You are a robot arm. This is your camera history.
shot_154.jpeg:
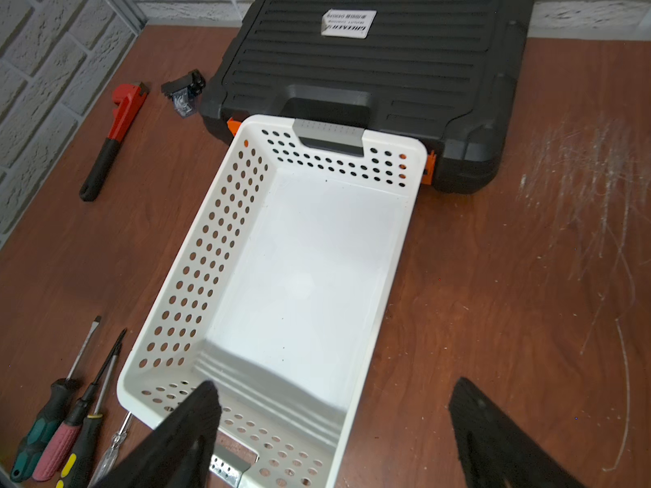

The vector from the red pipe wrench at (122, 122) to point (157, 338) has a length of 418 mm.
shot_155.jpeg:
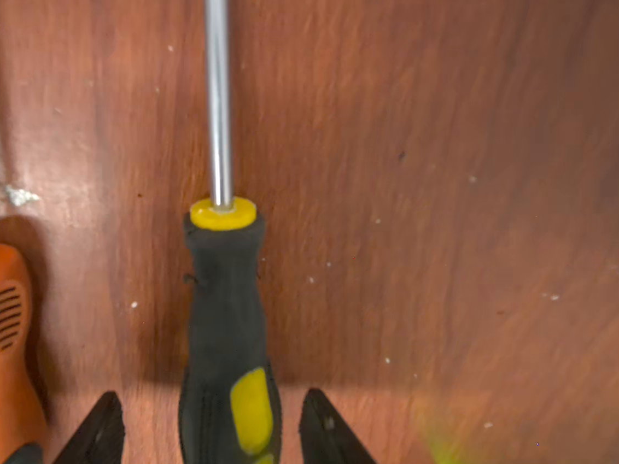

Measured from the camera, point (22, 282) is 72 mm away.
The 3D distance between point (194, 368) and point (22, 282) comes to 44 mm.
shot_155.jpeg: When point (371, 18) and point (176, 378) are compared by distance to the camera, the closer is point (371, 18).
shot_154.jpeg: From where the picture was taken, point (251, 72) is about 345 mm away.
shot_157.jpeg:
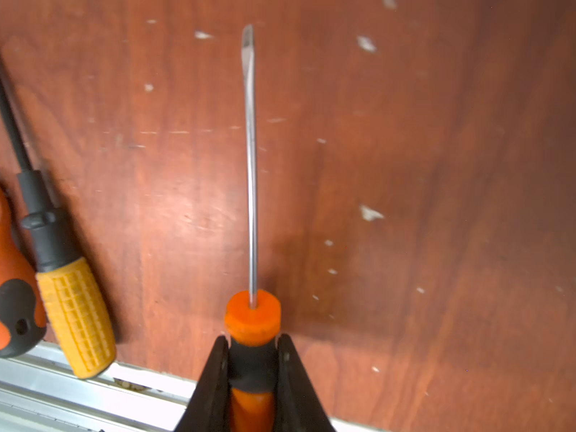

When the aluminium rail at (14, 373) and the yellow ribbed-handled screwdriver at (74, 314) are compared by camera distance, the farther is the aluminium rail.
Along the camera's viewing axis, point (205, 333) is 121 mm out.
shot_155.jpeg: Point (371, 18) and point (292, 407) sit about 101 mm from each other.
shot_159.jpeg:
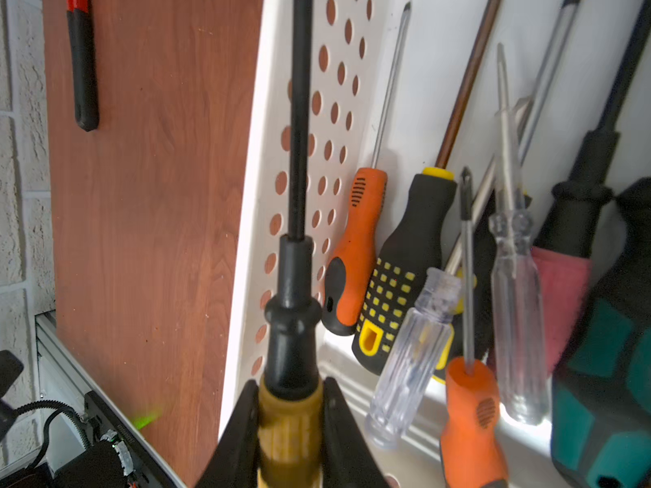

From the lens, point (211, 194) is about 211 mm away.
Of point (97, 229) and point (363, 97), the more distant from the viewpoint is point (97, 229).
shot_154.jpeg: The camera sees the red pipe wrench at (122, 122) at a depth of 502 mm.
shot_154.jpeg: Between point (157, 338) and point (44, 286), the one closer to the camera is point (157, 338).
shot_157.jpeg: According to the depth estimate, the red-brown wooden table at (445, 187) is 98 mm from the camera.
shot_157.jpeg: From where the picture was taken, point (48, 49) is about 85 mm away.
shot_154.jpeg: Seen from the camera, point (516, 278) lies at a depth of 267 mm.
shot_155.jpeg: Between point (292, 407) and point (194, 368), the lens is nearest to point (194, 368).
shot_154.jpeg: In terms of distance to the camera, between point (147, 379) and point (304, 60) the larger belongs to point (304, 60).
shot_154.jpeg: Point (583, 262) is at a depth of 255 mm.
